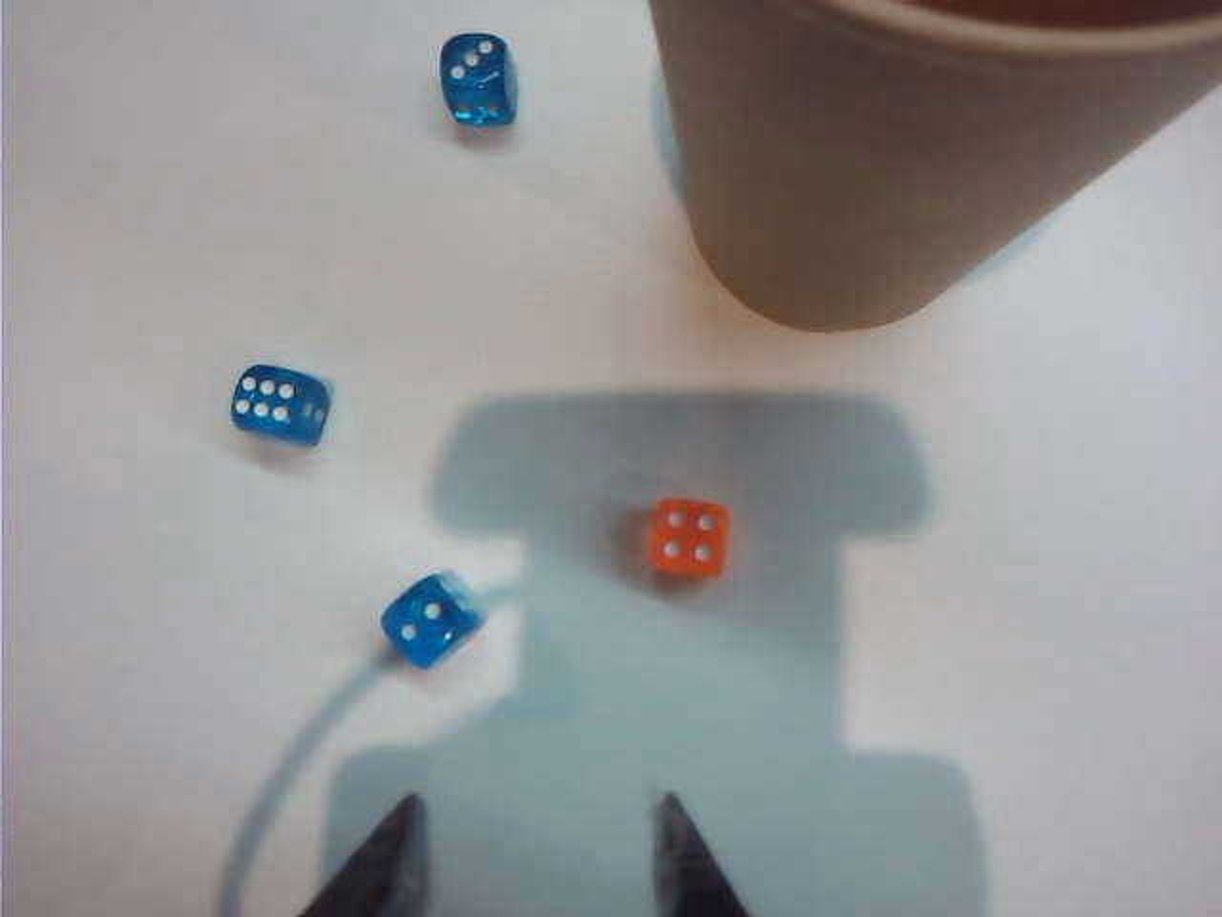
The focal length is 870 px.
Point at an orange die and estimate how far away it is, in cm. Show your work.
Location: (690, 526)
Edge pixels: (652, 533), (726, 542)
Apparent size = √((726 - 652)² + (542 - 533)²) = 75 px
Actual size ≈ 1.2 cm
Depth = focal length × actual size / apparent size = 870 × 1.2 / 75 = 13.9 cm
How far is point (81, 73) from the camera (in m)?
0.170
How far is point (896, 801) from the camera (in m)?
0.139
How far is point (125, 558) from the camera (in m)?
0.153
